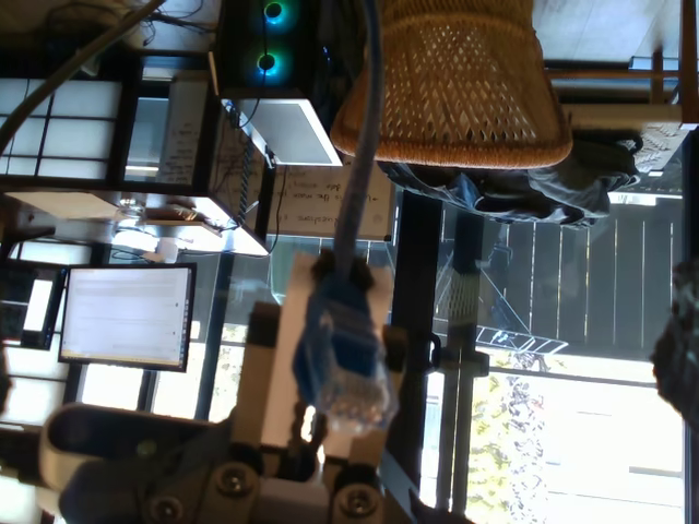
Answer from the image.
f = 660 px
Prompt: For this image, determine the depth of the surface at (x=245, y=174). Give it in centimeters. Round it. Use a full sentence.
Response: The estimated depth of the surface at (x=245, y=174) from the camera is 215 cm.

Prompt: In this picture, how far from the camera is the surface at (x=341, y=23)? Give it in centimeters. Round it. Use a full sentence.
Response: The distance between the camera and the surface at (x=341, y=23) comes out to 192 cm.

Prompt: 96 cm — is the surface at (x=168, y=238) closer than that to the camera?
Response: No.

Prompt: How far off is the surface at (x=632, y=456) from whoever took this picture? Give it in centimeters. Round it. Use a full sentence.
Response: Measured from the camera, the surface at (x=632, y=456) is 303 cm away.

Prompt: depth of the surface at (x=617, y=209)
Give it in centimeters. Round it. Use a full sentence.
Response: The distance between the lens and the surface at (x=617, y=209) is 315 cm.

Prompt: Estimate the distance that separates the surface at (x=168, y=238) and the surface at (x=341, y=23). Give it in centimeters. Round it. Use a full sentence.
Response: The actual distance between the surface at (x=168, y=238) and the surface at (x=341, y=23) is close to 81 cm.

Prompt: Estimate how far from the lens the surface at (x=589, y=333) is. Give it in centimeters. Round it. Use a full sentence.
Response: The surface at (x=589, y=333) lies at roughly 305 cm from the camera.

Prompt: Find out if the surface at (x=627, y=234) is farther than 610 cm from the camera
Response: No.

